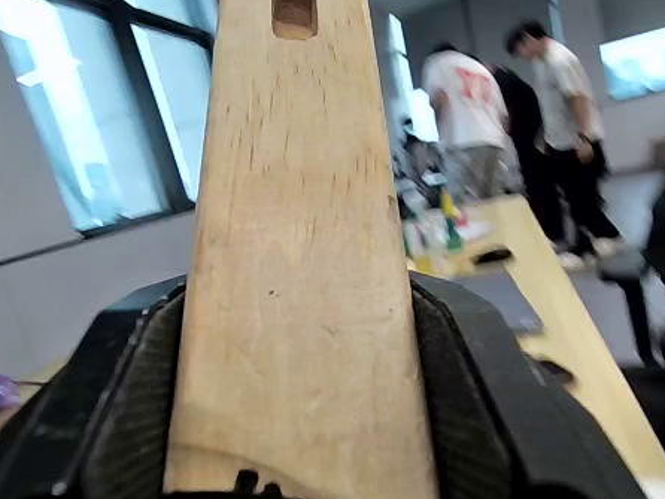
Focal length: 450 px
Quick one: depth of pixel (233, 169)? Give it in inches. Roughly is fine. The depth is 4 inches.
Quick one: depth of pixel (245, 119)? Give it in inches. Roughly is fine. The depth is 4 inches.
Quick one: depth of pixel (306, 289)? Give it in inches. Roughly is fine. The depth is 3 inches.
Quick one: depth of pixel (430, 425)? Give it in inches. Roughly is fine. The depth is 3 inches.
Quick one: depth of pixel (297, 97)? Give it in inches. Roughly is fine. The depth is 4 inches.
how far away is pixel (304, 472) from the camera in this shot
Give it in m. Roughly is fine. It's 0.06 metres away.
